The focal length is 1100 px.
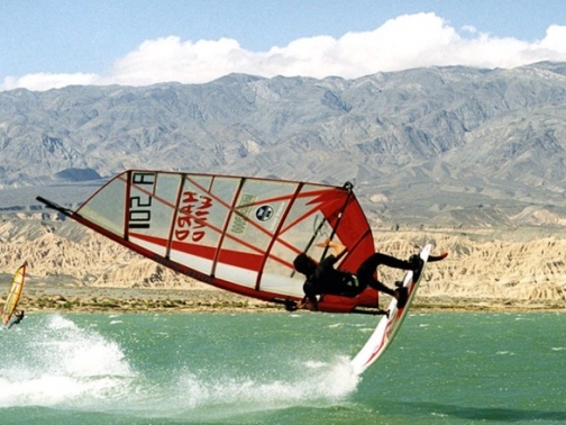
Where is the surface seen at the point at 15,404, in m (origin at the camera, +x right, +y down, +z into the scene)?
(-6.50, 4.65, 26.89)

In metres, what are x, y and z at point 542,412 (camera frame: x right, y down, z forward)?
(5.95, 4.57, 25.08)

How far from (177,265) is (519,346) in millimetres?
27226

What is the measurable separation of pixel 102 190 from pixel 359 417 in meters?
9.38

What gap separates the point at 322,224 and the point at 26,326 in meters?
40.9

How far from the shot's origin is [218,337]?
49022 mm

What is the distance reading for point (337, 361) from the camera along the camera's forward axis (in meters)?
36.7

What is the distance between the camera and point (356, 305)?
62.7 ft

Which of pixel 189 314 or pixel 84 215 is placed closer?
pixel 84 215

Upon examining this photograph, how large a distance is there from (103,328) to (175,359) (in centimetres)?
1913

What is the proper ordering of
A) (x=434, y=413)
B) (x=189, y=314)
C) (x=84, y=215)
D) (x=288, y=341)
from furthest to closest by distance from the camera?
(x=189, y=314) > (x=288, y=341) > (x=434, y=413) > (x=84, y=215)

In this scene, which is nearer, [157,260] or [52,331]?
[157,260]

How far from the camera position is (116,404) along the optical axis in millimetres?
26747

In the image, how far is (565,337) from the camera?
48.2m

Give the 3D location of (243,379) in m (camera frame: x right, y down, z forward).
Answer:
(-1.15, 4.81, 31.79)

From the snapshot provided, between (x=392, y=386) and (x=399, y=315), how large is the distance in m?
11.1

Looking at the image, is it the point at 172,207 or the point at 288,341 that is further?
the point at 288,341

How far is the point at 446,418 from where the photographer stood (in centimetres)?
2404

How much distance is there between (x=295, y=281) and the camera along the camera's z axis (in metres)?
18.9

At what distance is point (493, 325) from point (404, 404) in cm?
3354

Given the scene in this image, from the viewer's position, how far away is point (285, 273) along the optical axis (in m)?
18.9

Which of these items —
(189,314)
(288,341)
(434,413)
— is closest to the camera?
(434,413)

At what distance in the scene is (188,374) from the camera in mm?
32923
